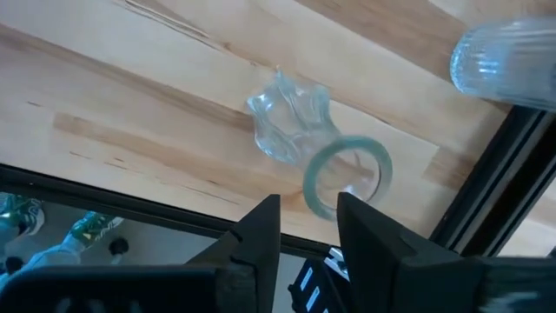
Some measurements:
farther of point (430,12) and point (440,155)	Point (440,155)
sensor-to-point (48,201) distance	21 centimeters
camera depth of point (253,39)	20 centimeters
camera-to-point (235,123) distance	22 centimeters
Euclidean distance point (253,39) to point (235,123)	6 centimeters
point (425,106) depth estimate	25 centimeters
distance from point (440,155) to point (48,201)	34 centimeters
